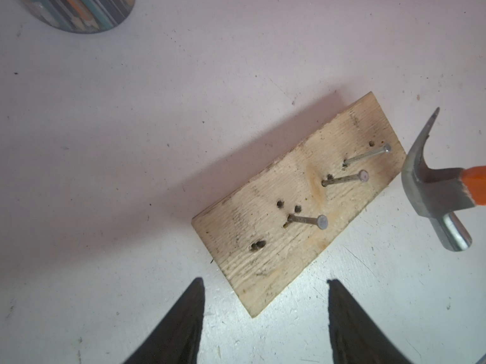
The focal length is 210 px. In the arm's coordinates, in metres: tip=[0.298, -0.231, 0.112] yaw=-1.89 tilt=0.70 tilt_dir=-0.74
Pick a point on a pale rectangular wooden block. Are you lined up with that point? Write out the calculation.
Pale rectangular wooden block: pixel (245, 219)
Going straight down, the gripper lands at: (236, 260)
Offset right in the image ≈ 0.006 m
Offset up in the image ≈ 0.027 m
Image right, in the arm's axes = (cos(yaw), sin(yaw)) = (cos(-1.89), sin(-1.89)) = (-0.314, -0.949)
Image up, in the arm's axes = (-sin(yaw), cos(yaw)) = (0.949, -0.314)
Move = offset right * image right + offset up * image up = 0.006 * (-0.314, -0.949) + 0.027 * (0.949, -0.314) = (0.024, -0.014) m
Target = tip + move = (0.298, -0.231) + (0.024, -0.014) = (0.322, -0.245) m
Length of the move = sqrt(0.024^2 + (-0.014)^2) = 0.028 m
Lined up (within 0.02 m)? 0.028 >= 0.02, so no
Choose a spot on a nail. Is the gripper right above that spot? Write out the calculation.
Nail: pixel (361, 177)
Going straight down, the gripper lands at: (236, 260)
Offset right in the image ≈ 0.093 m
Offset up in the image ≈ 0.057 m
Image right, in the arm's axes = (cos(yaw), sin(yaw)) = (cos(-1.89), sin(-1.89)) = (-0.314, -0.949)
Image up, in the arm's axes = (-sin(yaw), cos(yaw)) = (0.949, -0.314)
Move = offset right * image right + offset up * image up = 0.093 * (-0.314, -0.949) + 0.057 * (0.949, -0.314) = (0.025, -0.106) m
Target = tip + move = (0.298, -0.231) + (0.025, -0.106) = (0.323, -0.337) m
Length of the move = sqrt(0.025^2 + (-0.106)^2) = 0.109 m
Lined up (within 0.02 m)? 0.109 >= 0.02, so no
